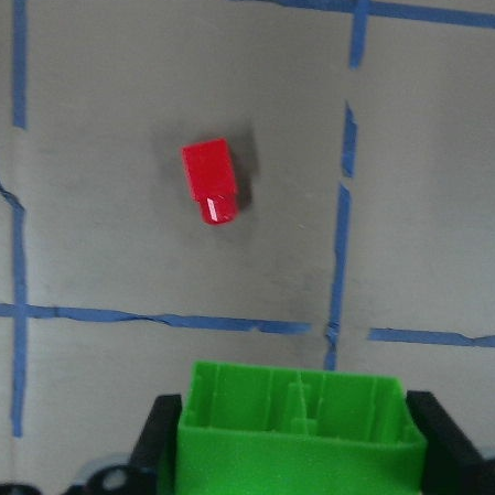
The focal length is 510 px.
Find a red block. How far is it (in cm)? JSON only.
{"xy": [206, 159], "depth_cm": 34.3}
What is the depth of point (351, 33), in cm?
36.4
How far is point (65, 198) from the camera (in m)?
0.372
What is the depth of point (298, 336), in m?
0.397
